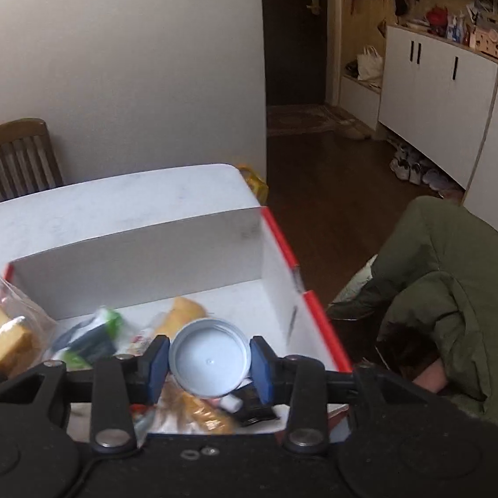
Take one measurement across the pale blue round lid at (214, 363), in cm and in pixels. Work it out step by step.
Real size ≈ 3.7 cm
Opposite edges: (182, 327), (236, 387)
Size in pixels = √((236 − 182)² + (387 − 327)²) = 81 px
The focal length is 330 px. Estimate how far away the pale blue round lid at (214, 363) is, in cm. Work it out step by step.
Depth = focal length × real size / size in pixels = 330 × 3.7 / 81 = 15.1 cm
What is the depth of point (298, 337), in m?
0.280
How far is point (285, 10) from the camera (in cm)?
211.2
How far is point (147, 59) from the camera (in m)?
1.011
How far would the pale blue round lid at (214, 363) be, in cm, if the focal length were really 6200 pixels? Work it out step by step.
Depth = focal length × real size / size in pixels = 6200 × 3.7 / 81 = 283.2 cm
